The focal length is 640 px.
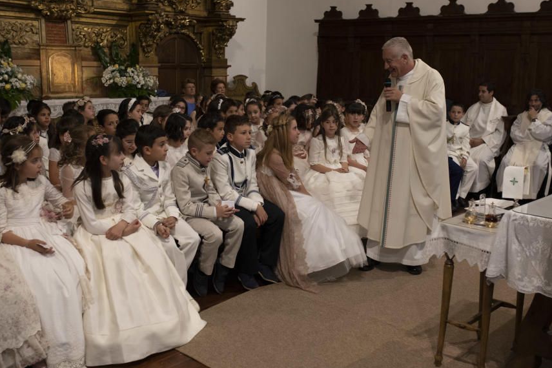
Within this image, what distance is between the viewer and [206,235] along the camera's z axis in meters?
4.76

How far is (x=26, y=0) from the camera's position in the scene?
9.58 meters

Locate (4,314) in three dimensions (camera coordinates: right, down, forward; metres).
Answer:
(-1.44, 0.70, 3.42)

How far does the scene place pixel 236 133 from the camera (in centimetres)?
509

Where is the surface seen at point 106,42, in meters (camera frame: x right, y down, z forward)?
(-2.88, -2.39, 10.82)

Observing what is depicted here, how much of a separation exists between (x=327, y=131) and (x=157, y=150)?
2.22 m

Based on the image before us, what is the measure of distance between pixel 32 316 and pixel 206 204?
1.74 m

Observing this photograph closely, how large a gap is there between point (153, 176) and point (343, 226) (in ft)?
5.58

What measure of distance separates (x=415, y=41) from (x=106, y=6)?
5.44m

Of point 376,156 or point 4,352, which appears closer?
point 4,352

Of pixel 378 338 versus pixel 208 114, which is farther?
pixel 208 114

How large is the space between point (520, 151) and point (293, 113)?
3561 millimetres

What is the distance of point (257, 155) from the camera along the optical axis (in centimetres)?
562

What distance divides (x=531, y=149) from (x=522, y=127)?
344 mm

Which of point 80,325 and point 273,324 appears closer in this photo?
point 80,325

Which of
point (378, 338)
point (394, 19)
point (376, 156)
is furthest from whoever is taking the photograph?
point (394, 19)

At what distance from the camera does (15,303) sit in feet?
11.4

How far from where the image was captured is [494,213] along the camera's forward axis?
3755 millimetres

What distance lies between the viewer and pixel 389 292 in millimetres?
5097

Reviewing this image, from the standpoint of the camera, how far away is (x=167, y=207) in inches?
185

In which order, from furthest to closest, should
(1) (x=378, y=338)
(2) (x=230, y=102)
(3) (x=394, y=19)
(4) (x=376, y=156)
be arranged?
1. (3) (x=394, y=19)
2. (2) (x=230, y=102)
3. (4) (x=376, y=156)
4. (1) (x=378, y=338)

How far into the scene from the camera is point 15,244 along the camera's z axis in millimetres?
3731

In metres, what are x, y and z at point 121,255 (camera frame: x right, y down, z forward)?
(-0.96, 0.45, 4.00)
